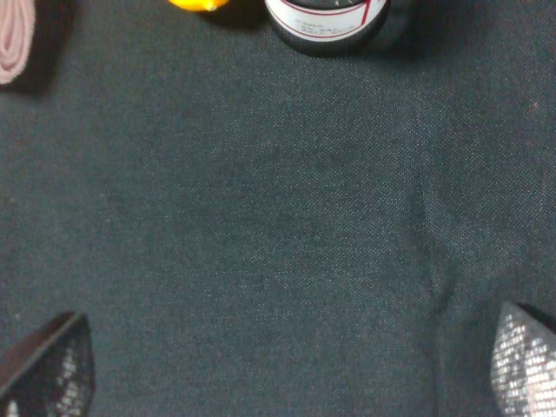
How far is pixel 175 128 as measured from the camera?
1.200ft

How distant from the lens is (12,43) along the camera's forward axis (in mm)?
340

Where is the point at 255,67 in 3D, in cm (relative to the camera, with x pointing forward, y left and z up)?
(36.3, 1.6, 9.7)

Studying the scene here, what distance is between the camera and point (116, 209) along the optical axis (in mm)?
368

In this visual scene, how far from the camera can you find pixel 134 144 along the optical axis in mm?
368

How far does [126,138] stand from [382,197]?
0.180 metres

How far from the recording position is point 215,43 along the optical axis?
1.197 ft

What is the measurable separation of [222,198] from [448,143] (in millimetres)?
156

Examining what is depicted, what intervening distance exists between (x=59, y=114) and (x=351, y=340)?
0.832ft

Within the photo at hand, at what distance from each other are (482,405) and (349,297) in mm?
110

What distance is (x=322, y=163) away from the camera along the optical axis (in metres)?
0.359

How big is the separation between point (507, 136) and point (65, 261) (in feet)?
1.018

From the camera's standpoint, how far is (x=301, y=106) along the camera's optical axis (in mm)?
360

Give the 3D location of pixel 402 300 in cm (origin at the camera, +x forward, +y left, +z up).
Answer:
(35.4, -8.2, -6.0)

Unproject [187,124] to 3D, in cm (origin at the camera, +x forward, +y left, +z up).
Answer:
(36.5, 6.4, 5.9)

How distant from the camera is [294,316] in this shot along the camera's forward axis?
14.13 inches

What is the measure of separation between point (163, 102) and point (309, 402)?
0.746ft

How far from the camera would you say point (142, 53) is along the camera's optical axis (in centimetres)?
36.8
